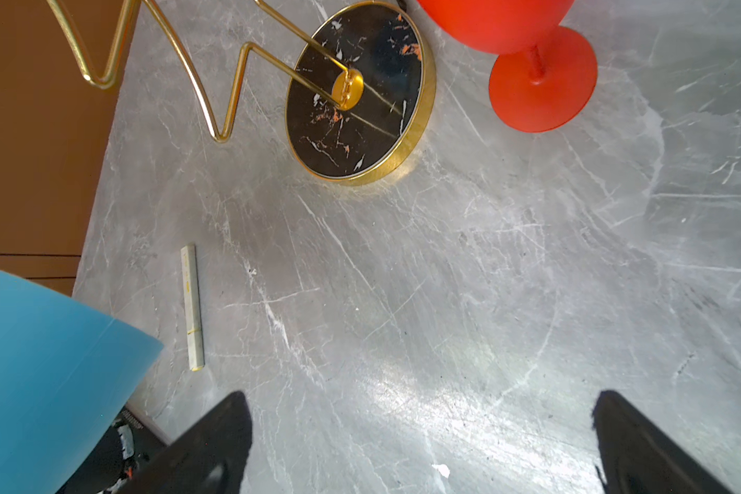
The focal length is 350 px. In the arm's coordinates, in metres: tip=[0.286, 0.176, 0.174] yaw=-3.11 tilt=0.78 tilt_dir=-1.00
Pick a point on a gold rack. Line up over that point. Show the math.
Gold rack: pixel (342, 97)
Where the gripper would land: (534, 333)
Gap right in the picture ≈ -0.150 m
Gap up in the picture ≈ 0.180 m
Picture right, in the arm's axes = (cos(yaw), sin(yaw)) = (cos(-3.11), sin(-3.11)) = (-1.000, -0.032)
Picture up, in the arm's axes = (-sin(yaw), cos(yaw)) = (0.032, -1.000)
Move = gap right × picture right + gap up × picture up = -0.150 × (-1.000, -0.032) + 0.180 × (0.032, -1.000) = (0.156, -0.175) m
New position = tip + move = (0.286, 0.176) + (0.156, -0.175) = (0.442, 0.001) m
Length of the move = √(0.156² + (-0.175)²) = 0.234 m
Lined up already (within 0.02 m)? 0.234 ≥ 0.02, so no
